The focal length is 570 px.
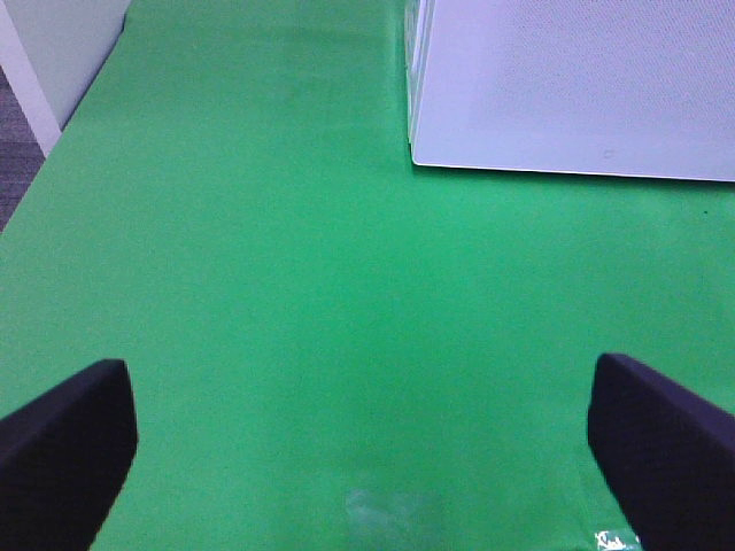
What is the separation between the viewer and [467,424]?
0.384m

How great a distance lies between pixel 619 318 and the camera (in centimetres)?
44.7

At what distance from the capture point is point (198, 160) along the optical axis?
559 millimetres

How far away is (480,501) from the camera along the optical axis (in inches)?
13.81

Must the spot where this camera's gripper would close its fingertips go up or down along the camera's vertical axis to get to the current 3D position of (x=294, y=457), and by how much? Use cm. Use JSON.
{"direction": "down", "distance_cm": 10.1}

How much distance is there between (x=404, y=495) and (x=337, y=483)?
4.2 cm

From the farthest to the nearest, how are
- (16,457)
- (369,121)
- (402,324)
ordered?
1. (369,121)
2. (402,324)
3. (16,457)

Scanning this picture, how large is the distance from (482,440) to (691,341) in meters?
0.189

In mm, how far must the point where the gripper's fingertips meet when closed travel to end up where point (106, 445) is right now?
51

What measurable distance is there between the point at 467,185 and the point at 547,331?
0.170 meters

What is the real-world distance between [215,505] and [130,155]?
357mm

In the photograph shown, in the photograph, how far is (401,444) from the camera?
1.221 ft

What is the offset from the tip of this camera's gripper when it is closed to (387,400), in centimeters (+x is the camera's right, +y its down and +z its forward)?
(1.5, 7.2, 27.2)

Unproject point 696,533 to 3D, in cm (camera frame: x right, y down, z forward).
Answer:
(5.1, 4.4, 8.8)

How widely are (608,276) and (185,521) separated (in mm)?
365

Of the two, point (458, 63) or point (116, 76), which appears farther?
point (116, 76)

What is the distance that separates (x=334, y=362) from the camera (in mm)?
412

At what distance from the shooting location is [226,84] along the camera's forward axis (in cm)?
64.8

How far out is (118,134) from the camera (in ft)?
1.903

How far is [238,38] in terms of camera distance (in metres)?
0.717

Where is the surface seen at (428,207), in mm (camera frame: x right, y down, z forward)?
(59, -40, 525)

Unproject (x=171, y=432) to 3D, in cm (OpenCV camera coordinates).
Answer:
(-12.7, 11.9, 37.3)

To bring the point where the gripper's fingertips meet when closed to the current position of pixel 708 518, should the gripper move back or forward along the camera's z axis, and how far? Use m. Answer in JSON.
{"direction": "back", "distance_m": 0.035}

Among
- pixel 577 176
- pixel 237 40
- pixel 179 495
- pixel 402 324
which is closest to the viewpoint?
pixel 179 495

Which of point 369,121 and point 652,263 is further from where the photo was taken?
point 369,121

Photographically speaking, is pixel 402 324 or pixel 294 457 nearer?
pixel 294 457

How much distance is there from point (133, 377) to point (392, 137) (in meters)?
0.341
